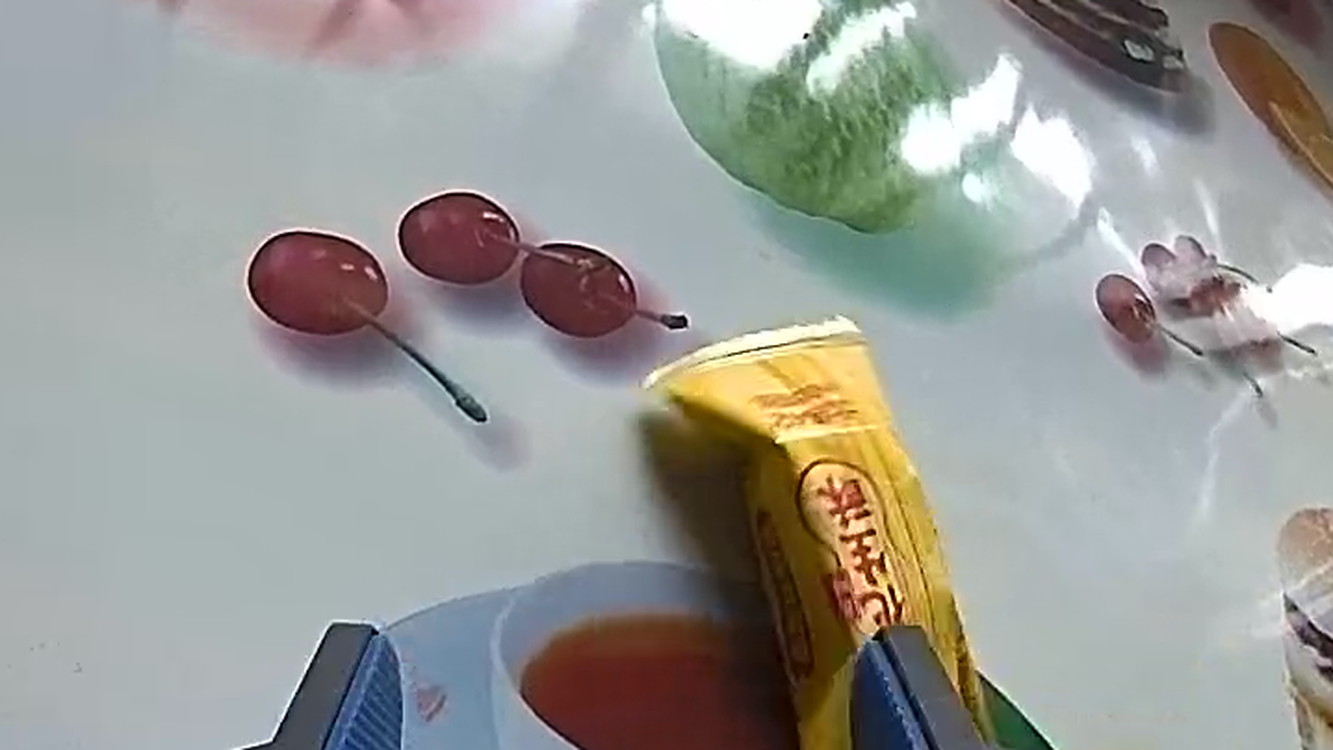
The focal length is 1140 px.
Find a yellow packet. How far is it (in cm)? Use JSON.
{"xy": [845, 539], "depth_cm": 15.3}
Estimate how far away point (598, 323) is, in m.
0.181
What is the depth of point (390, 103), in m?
0.187
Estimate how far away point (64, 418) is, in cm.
14.0
